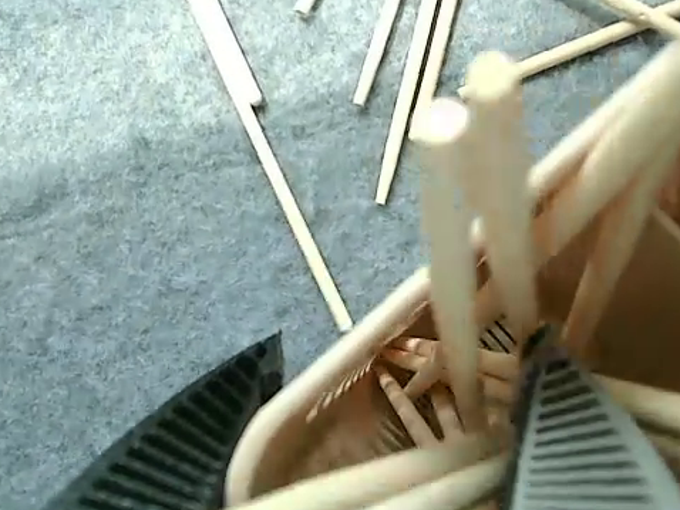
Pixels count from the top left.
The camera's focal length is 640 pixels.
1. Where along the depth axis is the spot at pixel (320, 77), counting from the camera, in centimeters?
23.6 cm
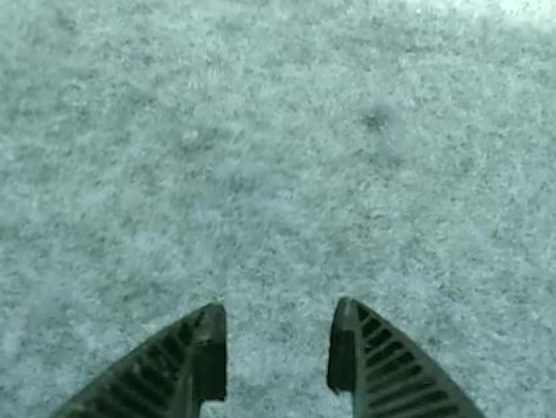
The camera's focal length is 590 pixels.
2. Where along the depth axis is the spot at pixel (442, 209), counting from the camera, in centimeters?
18.3 cm
